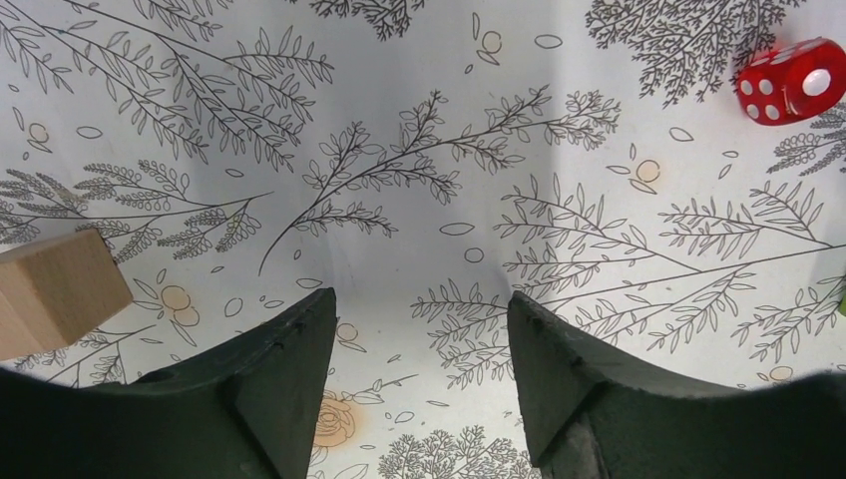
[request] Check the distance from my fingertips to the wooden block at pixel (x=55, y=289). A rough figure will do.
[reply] 0.11 metres
